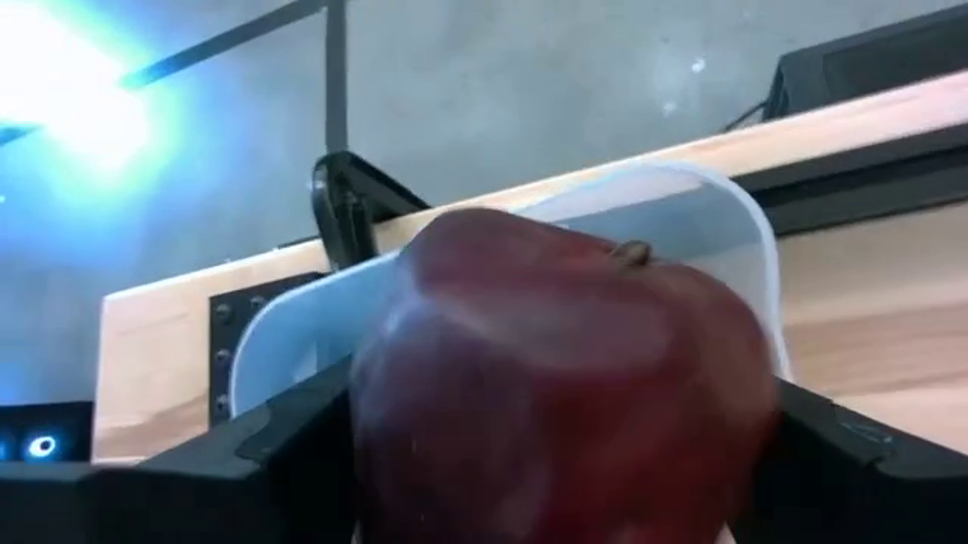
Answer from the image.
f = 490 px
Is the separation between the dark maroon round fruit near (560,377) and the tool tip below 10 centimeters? yes
